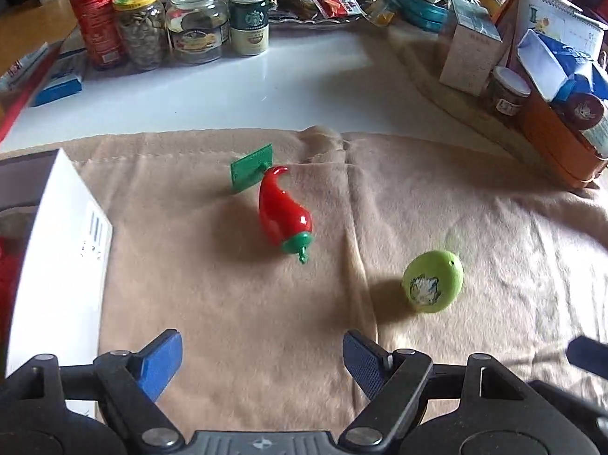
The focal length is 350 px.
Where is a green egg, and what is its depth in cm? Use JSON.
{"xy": [432, 279], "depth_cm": 23.3}
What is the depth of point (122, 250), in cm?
30.3
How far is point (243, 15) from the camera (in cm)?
38.0
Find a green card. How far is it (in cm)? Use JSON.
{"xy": [250, 166], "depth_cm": 30.5}
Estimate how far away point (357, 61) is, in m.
0.441
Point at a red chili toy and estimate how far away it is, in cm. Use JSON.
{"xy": [283, 216], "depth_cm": 28.0}
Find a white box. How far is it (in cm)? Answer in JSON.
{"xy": [58, 230], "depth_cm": 20.9}
